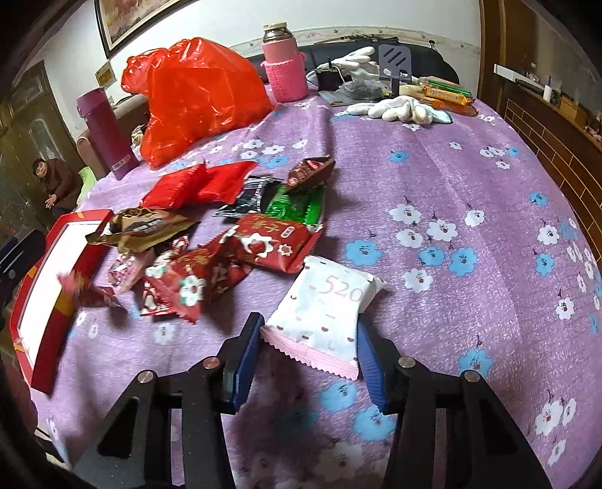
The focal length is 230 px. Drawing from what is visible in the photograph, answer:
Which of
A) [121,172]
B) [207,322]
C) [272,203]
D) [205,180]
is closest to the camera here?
[207,322]

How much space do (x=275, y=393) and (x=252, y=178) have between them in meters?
0.18

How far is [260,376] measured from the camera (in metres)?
0.12

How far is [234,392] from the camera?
65 millimetres

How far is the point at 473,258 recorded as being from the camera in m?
0.14

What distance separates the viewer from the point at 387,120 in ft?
0.90

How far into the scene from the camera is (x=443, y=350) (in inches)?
4.25

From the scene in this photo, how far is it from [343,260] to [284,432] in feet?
0.37

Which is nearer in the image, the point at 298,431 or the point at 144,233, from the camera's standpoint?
the point at 298,431

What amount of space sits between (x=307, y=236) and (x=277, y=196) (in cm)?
5.6

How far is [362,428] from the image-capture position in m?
0.09

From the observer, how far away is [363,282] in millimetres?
116

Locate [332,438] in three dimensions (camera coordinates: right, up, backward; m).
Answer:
(0.013, -0.091, -0.091)

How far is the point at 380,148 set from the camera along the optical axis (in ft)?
0.76

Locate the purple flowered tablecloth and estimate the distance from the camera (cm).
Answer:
[470,181], 18.0 cm

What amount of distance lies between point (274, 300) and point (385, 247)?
3.31 inches

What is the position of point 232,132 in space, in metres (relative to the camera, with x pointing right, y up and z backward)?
(-0.119, 0.202, -0.318)

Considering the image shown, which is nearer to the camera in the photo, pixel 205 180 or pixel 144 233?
pixel 144 233
